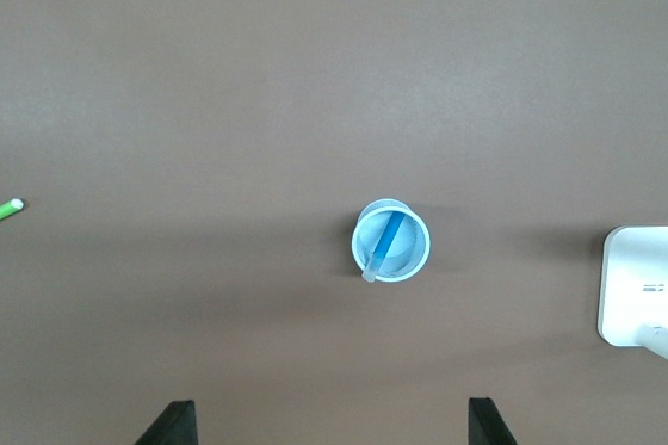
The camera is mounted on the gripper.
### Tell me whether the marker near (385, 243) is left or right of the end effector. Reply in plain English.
I'd say right.

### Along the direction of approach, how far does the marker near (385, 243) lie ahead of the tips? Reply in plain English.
Close to 0.42 m.

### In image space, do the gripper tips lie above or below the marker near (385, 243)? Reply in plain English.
The gripper tips appear below the marker near (385, 243) in the image.

